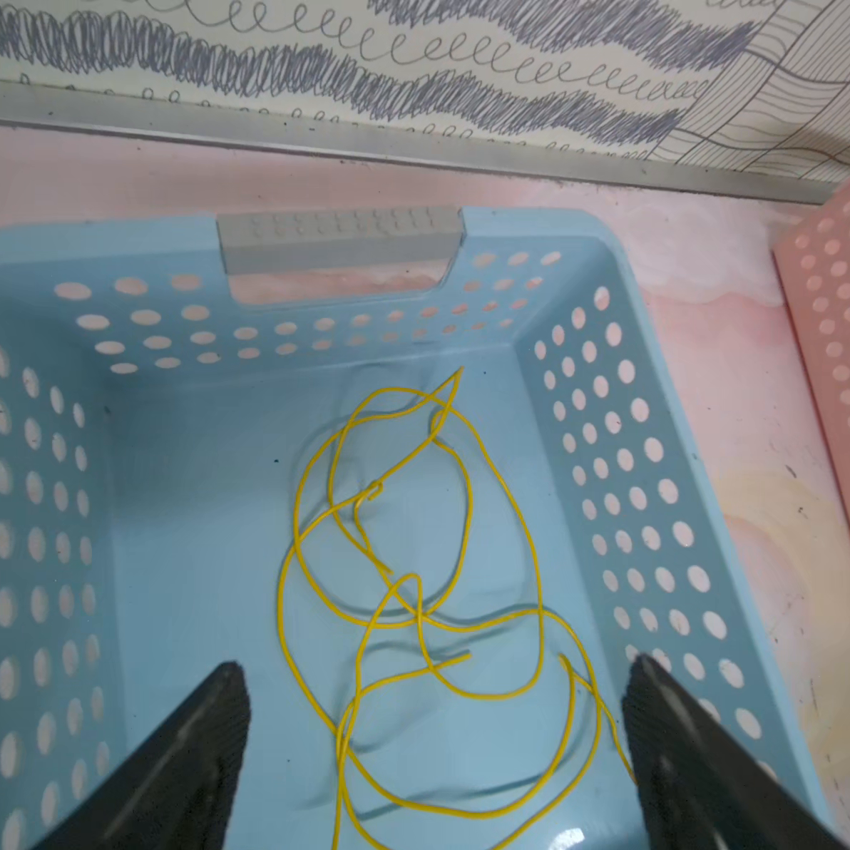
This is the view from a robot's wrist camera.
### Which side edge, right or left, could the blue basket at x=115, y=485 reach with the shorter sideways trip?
left

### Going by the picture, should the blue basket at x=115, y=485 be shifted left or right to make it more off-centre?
left

